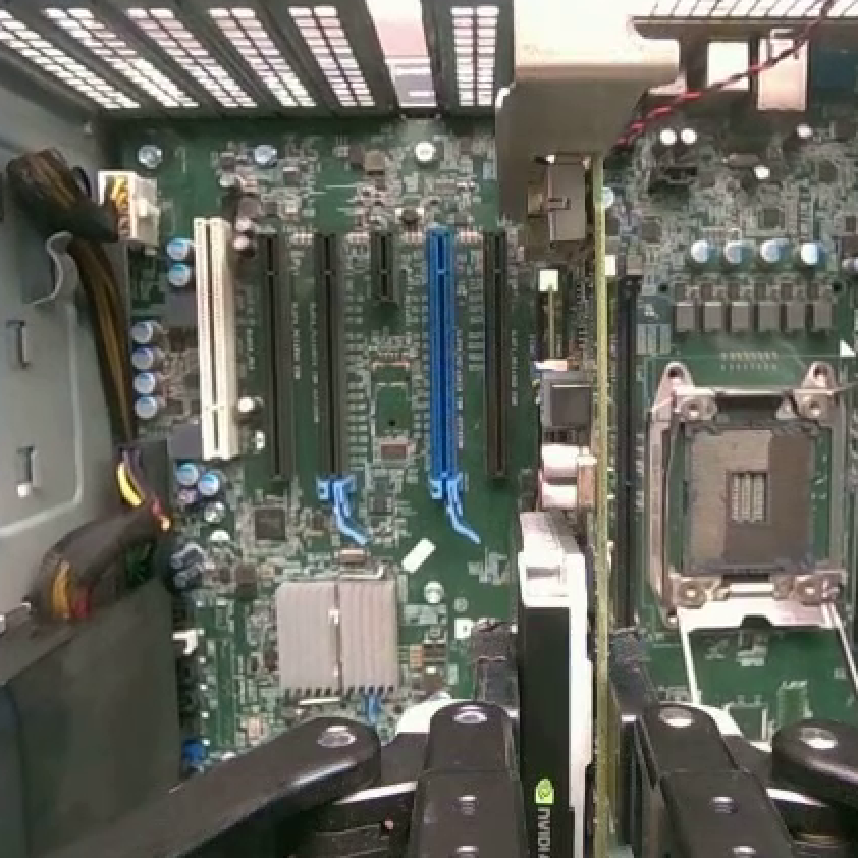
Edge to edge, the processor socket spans 8cm.
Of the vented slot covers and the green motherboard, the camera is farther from the green motherboard.
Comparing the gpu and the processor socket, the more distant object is the processor socket.
